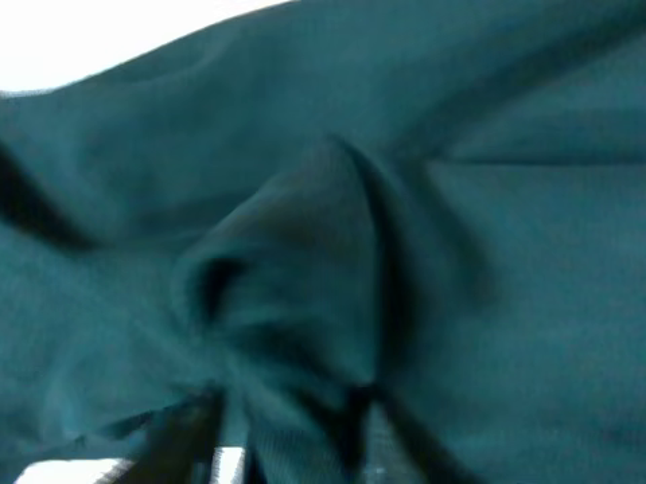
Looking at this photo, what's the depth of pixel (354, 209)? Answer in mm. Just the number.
141
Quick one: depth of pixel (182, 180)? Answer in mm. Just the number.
157
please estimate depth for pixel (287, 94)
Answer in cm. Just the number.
14.4
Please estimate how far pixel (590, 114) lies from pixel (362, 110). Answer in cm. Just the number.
6.5
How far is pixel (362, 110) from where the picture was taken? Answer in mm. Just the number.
140
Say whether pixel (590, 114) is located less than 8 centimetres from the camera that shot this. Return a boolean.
False
